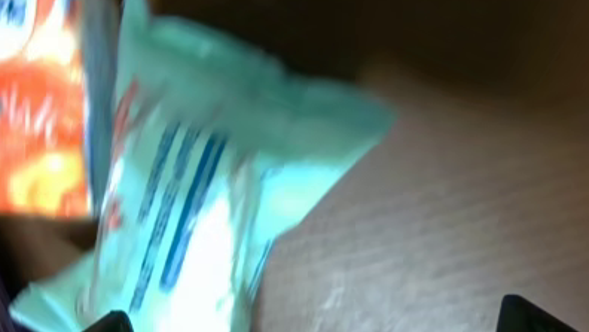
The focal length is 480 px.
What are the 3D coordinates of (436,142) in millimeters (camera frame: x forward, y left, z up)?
(150, -44, 7)

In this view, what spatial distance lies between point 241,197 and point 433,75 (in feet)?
0.23

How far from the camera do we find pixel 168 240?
0.418ft

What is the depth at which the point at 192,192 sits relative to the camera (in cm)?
12.5

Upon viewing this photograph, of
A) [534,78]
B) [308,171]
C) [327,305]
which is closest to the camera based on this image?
[308,171]

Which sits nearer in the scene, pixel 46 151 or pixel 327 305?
pixel 46 151

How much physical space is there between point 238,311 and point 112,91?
7.4cm

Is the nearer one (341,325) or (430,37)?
(430,37)

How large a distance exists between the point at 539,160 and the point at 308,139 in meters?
0.07

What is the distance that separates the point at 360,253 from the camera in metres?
0.16

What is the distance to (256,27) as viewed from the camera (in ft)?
0.50

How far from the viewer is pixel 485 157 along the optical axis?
0.486 ft

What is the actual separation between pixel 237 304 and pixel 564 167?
0.11 m

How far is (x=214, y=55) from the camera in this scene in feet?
0.43

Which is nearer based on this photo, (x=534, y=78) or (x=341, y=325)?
(x=534, y=78)

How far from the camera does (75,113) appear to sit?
13.8 centimetres

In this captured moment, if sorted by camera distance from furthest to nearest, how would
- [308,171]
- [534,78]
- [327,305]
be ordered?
[327,305] → [534,78] → [308,171]

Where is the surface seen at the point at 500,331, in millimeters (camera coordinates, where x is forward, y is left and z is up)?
(95, -41, -33)

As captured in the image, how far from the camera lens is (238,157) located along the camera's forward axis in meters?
0.12

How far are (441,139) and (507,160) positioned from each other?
21 mm

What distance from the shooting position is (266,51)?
0.507 feet

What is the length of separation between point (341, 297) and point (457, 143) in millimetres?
65

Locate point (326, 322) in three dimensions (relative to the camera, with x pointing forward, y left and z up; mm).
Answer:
(170, -11, -55)
